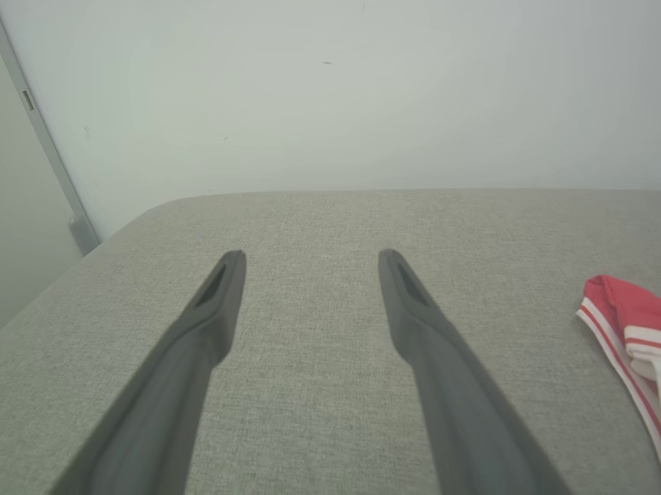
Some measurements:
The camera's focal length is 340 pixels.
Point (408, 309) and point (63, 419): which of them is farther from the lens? Point (63, 419)
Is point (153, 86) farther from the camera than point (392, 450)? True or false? True
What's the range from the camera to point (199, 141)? 26.3 inches
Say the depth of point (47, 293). 13.8 inches
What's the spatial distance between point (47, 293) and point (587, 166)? 32.5 inches
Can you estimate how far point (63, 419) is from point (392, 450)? 8.4 inches
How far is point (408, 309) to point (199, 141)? 27.3 inches
